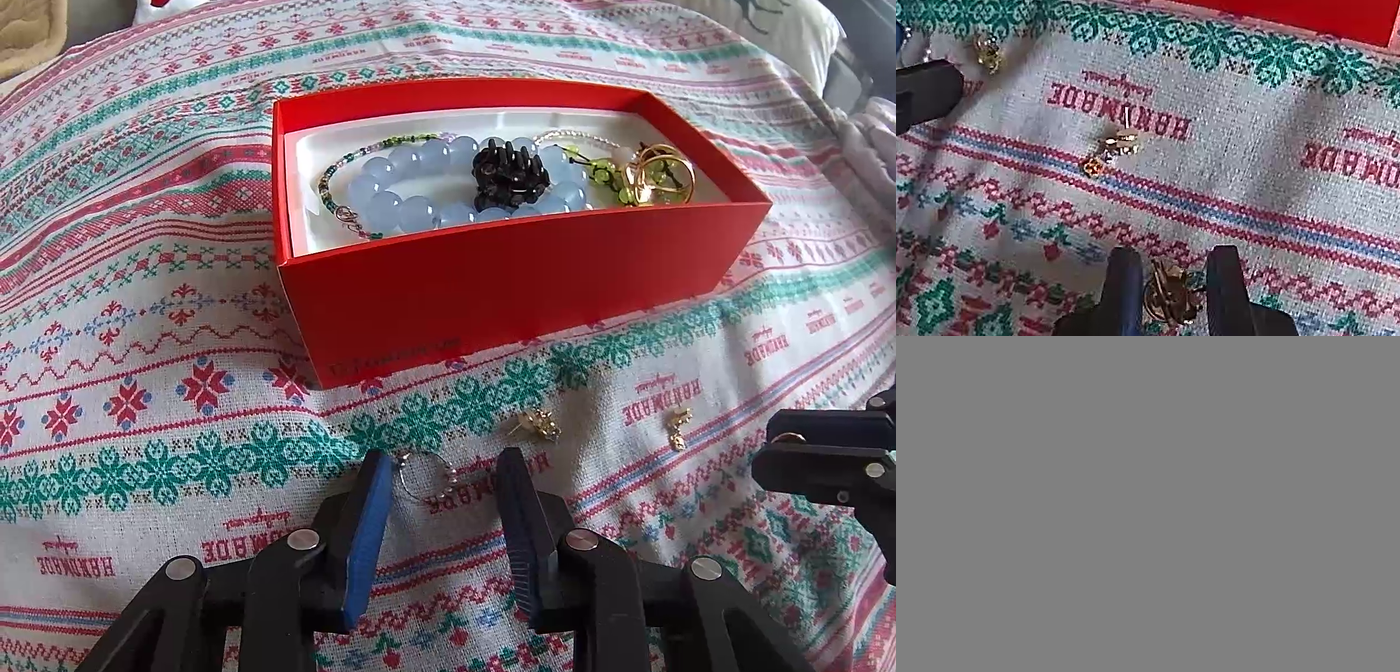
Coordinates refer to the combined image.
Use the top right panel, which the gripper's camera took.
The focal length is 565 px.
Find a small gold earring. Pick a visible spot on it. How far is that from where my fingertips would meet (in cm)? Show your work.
Where the fingertips would meet: at (1183, 277), depth ≈ 12.9 cm
Small gold earring: at (1171, 290), depth ≈ 13.1 cm
Ahead = object depth - fingertip depth = 13.1 - 12.9 = 0.2 cm
Right of the fingertips ≈ -0.3 cm
Down from the fingertips ≈ 0.4 cm
Total distance = sqrt(ahead^2 + right^2 + down^2) = sqrt(0.2^2 + (-0.3)^2 + 0.4^2) = 0.5 cm
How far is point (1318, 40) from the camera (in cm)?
14.7
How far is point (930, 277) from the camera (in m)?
0.14
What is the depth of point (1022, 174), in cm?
15.0
